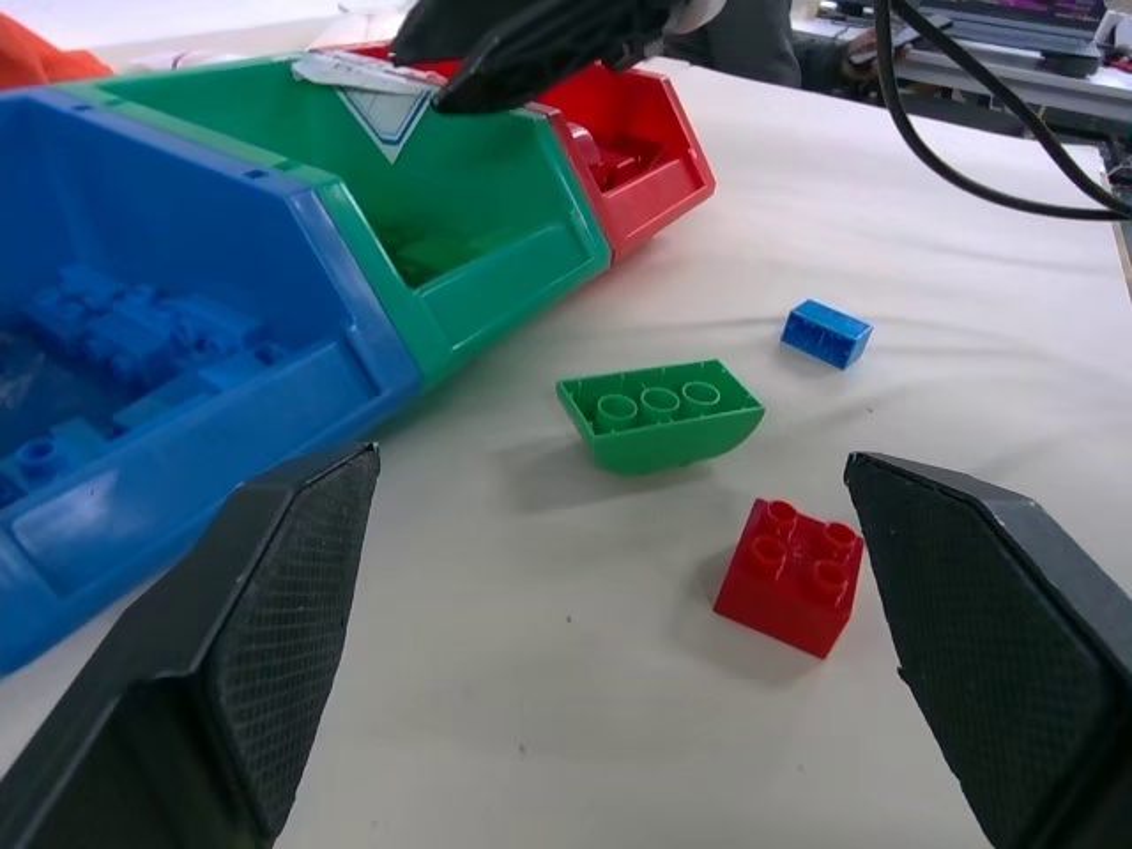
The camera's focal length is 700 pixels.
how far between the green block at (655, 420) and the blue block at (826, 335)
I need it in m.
Close to 0.111 m.

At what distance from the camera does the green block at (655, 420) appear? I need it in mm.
217 mm.

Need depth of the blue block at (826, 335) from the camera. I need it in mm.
Around 285 mm.

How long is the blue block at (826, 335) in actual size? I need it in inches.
Estimated 1.3 in.

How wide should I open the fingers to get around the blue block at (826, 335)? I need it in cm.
roughly 2.1 cm

